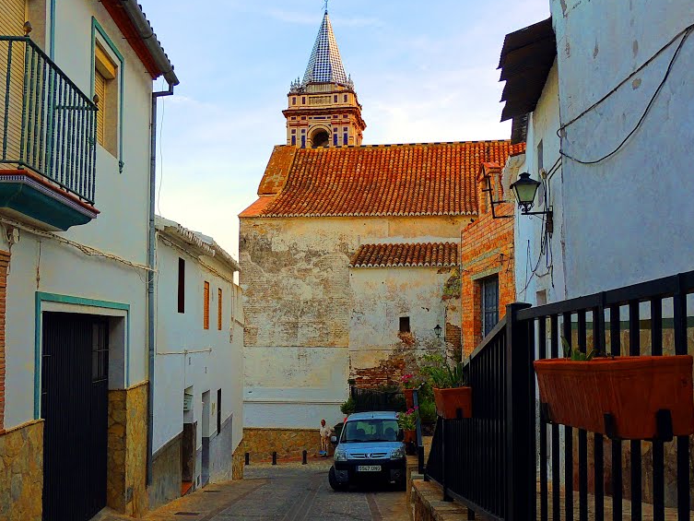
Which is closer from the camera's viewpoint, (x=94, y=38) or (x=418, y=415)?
(x=94, y=38)

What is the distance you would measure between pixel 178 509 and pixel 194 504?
2.24ft

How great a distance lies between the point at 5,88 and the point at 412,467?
1022cm

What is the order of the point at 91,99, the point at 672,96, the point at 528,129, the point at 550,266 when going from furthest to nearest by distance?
the point at 528,129, the point at 550,266, the point at 91,99, the point at 672,96

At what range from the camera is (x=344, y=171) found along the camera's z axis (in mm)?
31650

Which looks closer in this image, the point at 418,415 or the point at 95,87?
the point at 95,87

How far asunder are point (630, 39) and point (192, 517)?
26.3 ft

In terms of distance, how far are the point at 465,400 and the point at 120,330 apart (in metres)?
5.99

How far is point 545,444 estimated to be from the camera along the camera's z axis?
13.2 ft

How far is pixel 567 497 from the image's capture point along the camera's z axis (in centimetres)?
366

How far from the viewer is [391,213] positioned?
28.5m

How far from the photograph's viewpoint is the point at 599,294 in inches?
127

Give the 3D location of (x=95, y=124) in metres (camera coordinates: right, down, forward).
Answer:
(-2.38, -1.29, 8.14)

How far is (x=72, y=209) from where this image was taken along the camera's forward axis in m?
7.25

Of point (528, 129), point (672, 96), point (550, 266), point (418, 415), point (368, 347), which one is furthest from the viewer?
point (368, 347)

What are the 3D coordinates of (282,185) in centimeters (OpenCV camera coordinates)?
(-229, -265, 3072)

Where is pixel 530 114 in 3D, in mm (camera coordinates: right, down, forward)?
(2859, -2273, 13608)

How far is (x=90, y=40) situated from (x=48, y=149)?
264cm

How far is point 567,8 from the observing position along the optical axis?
384 inches

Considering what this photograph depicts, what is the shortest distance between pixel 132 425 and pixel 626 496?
6.06 metres

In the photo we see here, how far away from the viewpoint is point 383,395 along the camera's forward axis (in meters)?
27.2

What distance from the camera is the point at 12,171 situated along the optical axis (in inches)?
240

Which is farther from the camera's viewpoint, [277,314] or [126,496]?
[277,314]
